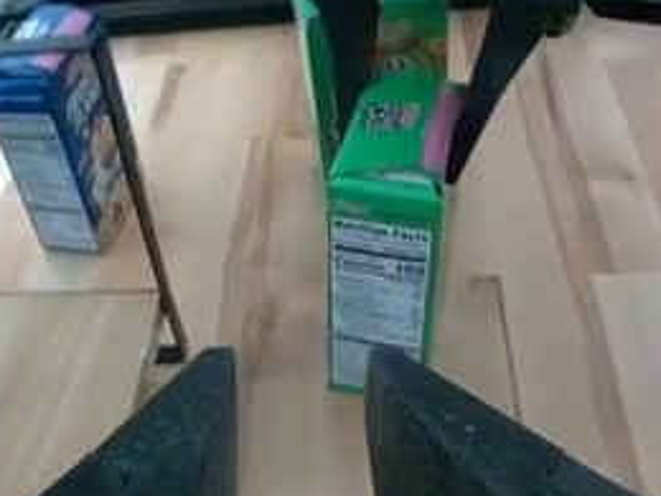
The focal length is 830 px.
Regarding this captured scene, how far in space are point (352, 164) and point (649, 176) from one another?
0.257m

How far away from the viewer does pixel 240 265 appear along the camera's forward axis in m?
0.457

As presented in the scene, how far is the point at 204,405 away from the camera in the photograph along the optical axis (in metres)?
0.085

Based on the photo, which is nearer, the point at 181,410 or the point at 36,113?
the point at 181,410

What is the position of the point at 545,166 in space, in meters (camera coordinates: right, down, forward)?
(0.123, -0.048, 0.498)

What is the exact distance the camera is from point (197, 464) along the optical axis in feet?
0.233

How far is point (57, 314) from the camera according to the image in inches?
14.80

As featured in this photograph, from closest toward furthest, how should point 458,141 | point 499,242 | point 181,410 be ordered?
point 181,410 < point 458,141 < point 499,242

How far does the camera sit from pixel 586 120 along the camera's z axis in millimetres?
528

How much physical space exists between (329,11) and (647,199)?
9.56 inches

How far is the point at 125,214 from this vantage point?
0.487 meters

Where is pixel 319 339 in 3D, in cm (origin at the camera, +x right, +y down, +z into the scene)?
(-0.7, 4.6, 41.5)

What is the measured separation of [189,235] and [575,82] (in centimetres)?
27.3

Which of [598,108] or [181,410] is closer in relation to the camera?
[181,410]

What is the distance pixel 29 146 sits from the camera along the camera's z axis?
419mm

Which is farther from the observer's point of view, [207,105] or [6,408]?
[207,105]

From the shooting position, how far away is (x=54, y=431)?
32.9 centimetres

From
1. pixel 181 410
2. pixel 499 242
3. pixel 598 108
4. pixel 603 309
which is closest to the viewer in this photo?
pixel 181 410

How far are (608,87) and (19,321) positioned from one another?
1.288 feet

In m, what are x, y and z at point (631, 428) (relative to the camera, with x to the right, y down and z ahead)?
(0.126, 0.077, 0.368)

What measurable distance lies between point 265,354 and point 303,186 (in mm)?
130

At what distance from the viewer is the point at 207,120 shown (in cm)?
55.9

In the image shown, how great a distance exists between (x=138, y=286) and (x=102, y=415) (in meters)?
0.127
